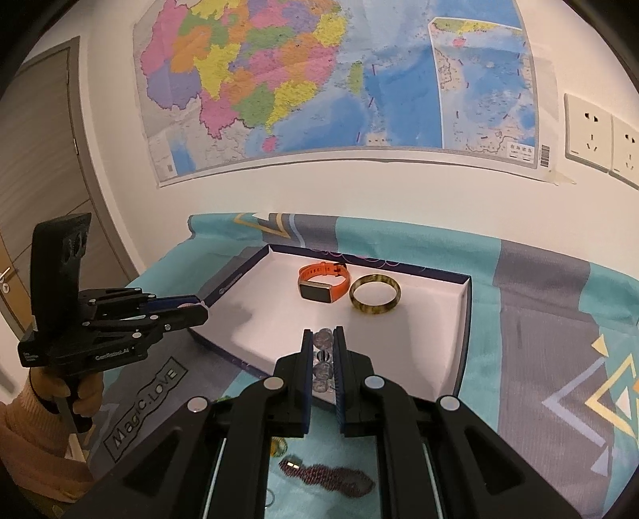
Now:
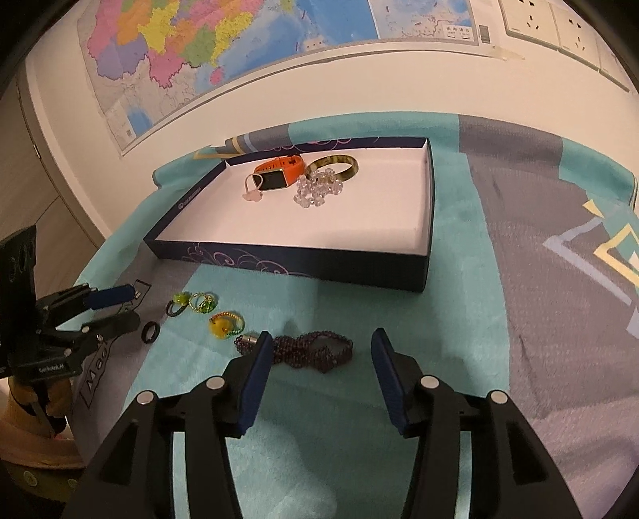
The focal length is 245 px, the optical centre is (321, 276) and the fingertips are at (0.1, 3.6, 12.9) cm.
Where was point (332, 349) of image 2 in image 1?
[359, 486]
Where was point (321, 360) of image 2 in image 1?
[350, 490]
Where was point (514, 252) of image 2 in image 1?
[515, 410]
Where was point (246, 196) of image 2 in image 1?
[288, 298]
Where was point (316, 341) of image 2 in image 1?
[348, 478]
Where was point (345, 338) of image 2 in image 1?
[370, 479]
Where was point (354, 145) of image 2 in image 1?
[401, 269]
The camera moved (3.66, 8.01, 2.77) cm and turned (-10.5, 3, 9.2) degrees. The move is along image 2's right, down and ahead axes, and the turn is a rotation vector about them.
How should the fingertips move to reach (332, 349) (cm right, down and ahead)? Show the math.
Match in image 1: (359, 486)
Lens distortion: too large to triangulate
Depth by eye ≈ 12.5 cm
Right of the camera = (x - centre x) * depth / focal length = (332 - 321) * 12.5 / 245 = 0.6 cm
Down from the camera = (y - centre y) * depth / focal length = (349 - 276) * 12.5 / 245 = 3.7 cm
Offset = (right, down, depth) - fingertips = (0.6, 3.7, 12.5) - (0.1, 3.6, 12.9) = (0.5, 0.1, -0.4) cm
If I closed now, would that point be between the fingertips? yes
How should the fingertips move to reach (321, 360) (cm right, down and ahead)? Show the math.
Match in image 1: (350, 490)
Lens distortion: too large to triangulate
Depth by eye ≈ 12.4 cm
Right of the camera ≈ 0.0 cm
Down from the camera ≈ 4.5 cm
Offset = (right, down, depth) - fingertips = (0.0, 4.5, 12.4) - (0.1, 3.6, 12.9) = (-0.1, 0.9, -0.5) cm
If I closed now, would that point be between the fingertips? yes
